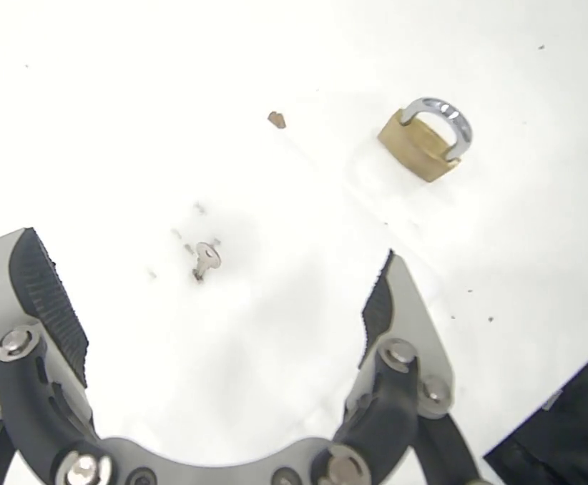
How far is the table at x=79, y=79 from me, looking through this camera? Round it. 9 in
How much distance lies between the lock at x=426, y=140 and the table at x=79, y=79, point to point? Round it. 10 in
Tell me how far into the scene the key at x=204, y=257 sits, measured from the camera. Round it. 9 in
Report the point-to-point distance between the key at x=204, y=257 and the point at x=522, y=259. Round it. 8 in
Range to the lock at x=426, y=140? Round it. 8 in
